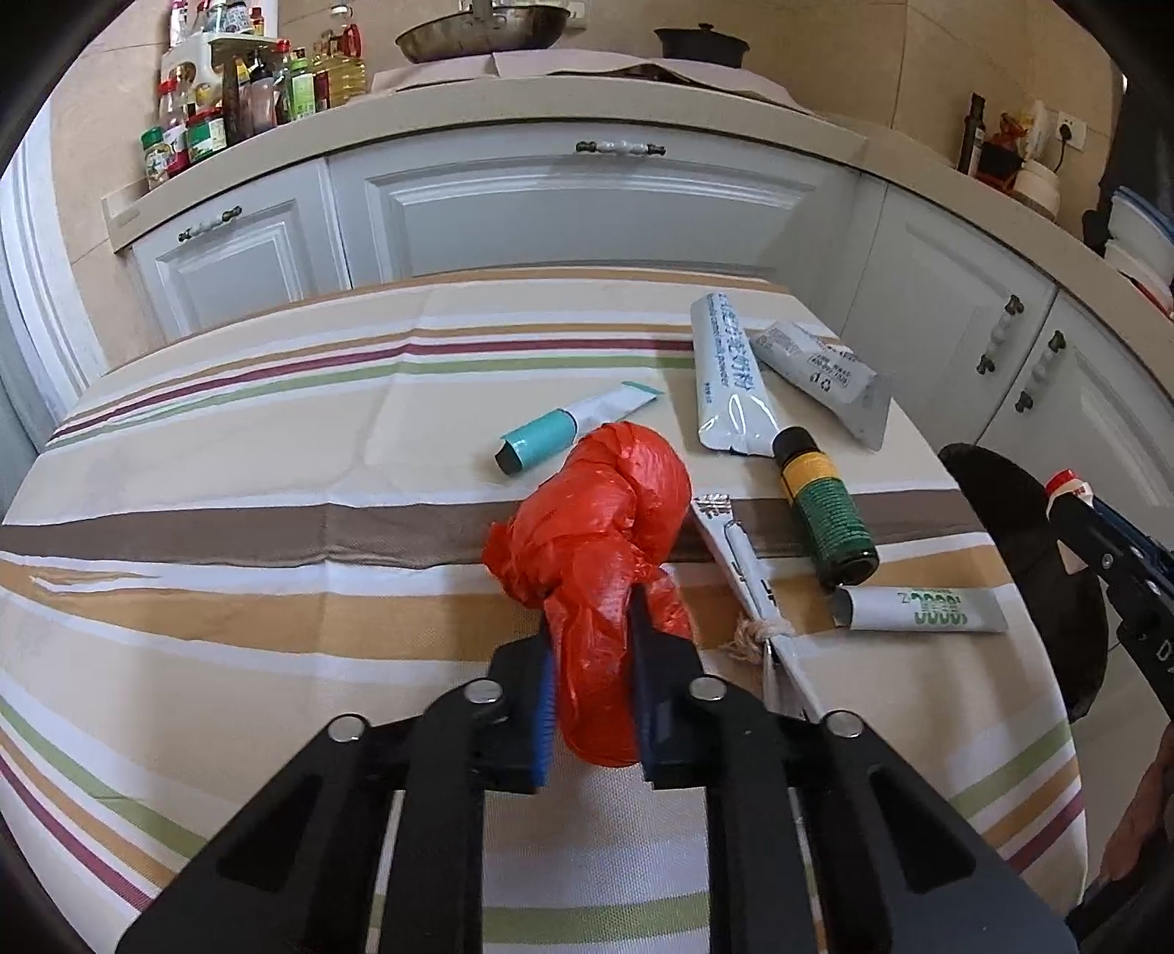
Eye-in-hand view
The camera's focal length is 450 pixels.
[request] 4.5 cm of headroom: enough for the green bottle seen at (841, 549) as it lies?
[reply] Yes.
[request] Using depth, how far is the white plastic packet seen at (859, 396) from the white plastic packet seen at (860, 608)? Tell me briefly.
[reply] About 11.3 cm apart.
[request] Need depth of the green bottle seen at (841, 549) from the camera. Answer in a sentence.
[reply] It's about 13.5 cm away.
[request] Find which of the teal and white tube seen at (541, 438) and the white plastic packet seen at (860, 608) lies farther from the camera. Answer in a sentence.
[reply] That's the teal and white tube.
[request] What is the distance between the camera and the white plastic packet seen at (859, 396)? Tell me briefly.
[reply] About 18.8 cm.
